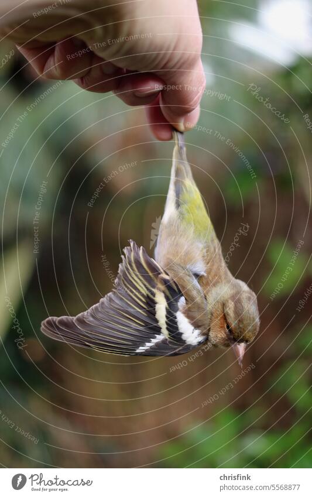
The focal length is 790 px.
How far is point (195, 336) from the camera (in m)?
0.450
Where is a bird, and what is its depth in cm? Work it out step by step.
Pixel: (169, 288)
Edge pixels: (116, 353), (213, 228)
Span in the image = sqrt((213 - 116)^2 + (353 - 228)^2) = 158 px
Real span ≈ 8.8 cm
Distance = focal length * real span / span in the image = 790 * 8.8 / 158 = 44.0 cm
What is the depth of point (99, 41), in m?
0.445
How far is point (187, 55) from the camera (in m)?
0.460
